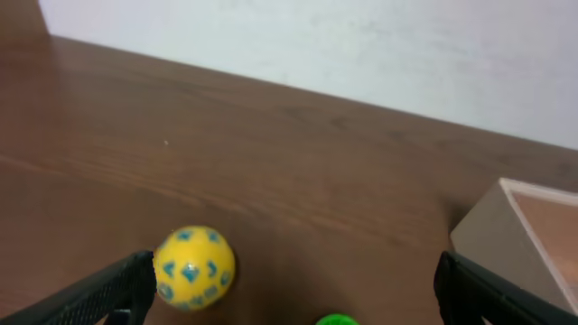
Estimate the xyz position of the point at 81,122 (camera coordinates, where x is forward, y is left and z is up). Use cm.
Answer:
(41.2, 29.7, 5.8)

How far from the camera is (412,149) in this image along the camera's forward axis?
1.666 ft

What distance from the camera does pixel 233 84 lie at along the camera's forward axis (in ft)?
1.875

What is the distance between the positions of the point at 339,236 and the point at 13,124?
1.464ft

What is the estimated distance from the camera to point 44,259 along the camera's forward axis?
262 mm

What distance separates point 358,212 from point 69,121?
0.418 m

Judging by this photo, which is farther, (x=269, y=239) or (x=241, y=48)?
(x=241, y=48)

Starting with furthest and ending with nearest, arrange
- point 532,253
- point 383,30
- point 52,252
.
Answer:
1. point 383,30
2. point 52,252
3. point 532,253

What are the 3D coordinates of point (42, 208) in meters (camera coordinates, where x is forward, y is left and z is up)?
(0.300, 0.257, -0.047)

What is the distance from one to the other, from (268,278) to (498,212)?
0.788 ft

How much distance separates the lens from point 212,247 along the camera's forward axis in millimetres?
233

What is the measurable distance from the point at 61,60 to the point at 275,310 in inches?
22.93

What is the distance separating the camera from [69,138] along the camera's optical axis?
38.2 cm

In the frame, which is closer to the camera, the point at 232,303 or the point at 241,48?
the point at 232,303

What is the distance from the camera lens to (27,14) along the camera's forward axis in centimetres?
55.4

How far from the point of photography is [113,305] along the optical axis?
75 millimetres

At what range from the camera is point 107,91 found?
47.9cm

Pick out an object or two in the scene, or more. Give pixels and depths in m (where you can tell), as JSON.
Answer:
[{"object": "white wall", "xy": [361, 45], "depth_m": 0.534}, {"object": "green ball", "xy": [337, 320]}]
